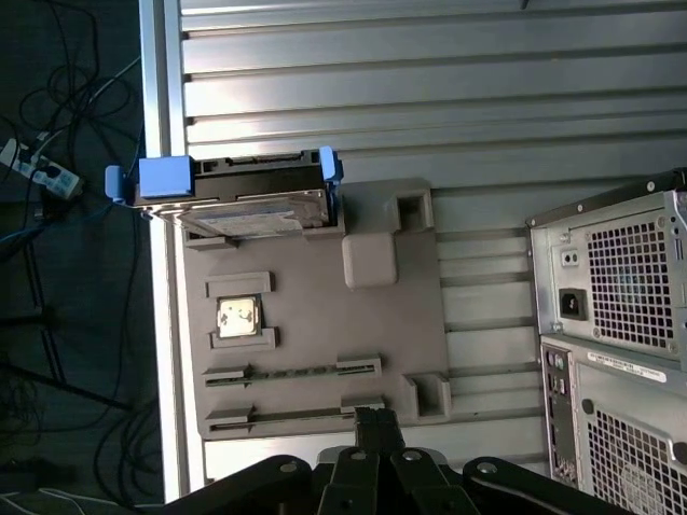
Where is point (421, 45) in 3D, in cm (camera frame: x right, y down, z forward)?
(7.1, -19.3, 38.8)

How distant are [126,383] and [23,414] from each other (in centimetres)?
30.6

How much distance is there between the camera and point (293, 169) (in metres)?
0.223

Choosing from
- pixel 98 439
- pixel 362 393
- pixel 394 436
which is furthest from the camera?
pixel 98 439

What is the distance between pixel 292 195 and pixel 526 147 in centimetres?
25.7

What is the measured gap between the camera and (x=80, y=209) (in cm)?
120.1

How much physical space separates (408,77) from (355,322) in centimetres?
22.6

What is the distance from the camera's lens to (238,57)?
1.265ft

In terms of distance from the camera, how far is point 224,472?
1.198ft

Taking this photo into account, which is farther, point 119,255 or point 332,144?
point 119,255

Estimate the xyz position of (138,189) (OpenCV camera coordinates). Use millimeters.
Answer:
(-108, -36, 223)

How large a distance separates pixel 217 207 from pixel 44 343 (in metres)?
1.229

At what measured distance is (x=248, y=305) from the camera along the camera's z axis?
35.9cm

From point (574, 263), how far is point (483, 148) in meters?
0.128

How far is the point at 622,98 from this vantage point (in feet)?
1.272

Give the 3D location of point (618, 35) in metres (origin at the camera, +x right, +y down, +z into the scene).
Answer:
(0.253, -0.205, 0.391)

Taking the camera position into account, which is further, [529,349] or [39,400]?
[39,400]

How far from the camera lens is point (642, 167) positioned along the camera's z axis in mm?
384

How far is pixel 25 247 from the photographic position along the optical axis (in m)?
1.155

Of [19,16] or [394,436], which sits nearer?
[394,436]

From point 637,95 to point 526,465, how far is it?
35.0 cm

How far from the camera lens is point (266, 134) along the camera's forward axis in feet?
1.254

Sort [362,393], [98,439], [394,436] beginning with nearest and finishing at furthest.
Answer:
1. [394,436]
2. [362,393]
3. [98,439]
